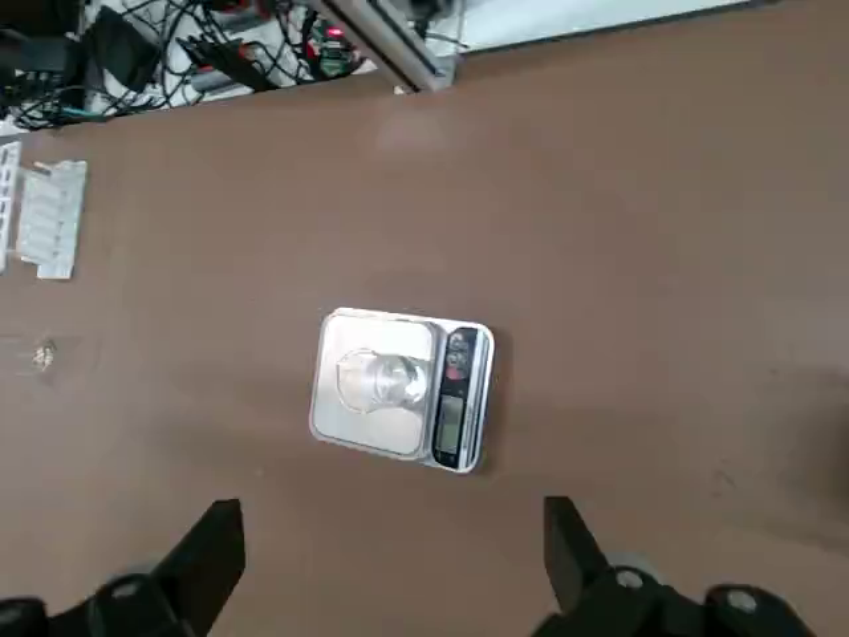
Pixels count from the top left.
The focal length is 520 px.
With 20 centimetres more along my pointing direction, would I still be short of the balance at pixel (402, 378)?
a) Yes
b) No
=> a
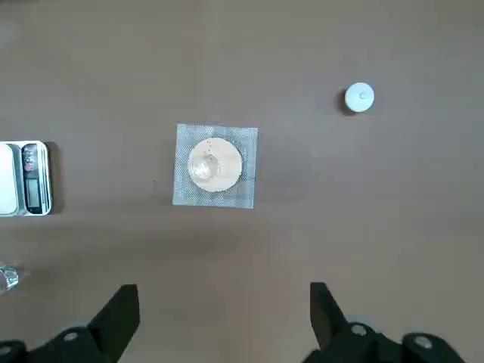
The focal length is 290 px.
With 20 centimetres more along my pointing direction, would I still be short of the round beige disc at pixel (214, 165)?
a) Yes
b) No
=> a
